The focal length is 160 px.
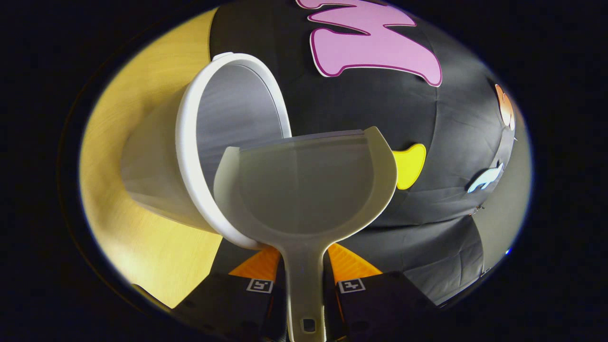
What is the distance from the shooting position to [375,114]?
0.820 feet

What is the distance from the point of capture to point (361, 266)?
8.3cm

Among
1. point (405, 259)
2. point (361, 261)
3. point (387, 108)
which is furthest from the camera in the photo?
point (405, 259)

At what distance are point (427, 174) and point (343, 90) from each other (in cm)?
35.9

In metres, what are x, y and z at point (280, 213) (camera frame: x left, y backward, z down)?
(0.026, -0.154, 0.046)

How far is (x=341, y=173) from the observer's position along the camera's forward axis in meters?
0.163

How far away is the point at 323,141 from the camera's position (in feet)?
0.583

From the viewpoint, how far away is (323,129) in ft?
0.951

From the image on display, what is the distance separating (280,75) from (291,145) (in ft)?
0.594

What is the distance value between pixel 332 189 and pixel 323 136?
74mm

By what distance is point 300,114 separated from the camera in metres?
0.280

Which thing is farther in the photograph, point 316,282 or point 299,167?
point 299,167

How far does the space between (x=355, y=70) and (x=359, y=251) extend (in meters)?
0.653

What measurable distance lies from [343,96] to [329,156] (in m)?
0.151

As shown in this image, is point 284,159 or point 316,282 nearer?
point 316,282

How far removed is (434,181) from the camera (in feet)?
1.166

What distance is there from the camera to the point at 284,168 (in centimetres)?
17.4

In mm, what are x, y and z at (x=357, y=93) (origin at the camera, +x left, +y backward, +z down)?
(-94, -223, -164)

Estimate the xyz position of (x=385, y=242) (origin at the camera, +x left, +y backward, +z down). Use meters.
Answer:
(-0.336, -0.512, 0.320)

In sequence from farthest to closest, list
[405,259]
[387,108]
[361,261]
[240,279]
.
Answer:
[405,259] > [387,108] > [361,261] > [240,279]

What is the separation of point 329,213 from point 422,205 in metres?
0.513

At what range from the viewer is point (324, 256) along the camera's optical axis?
4.07 inches
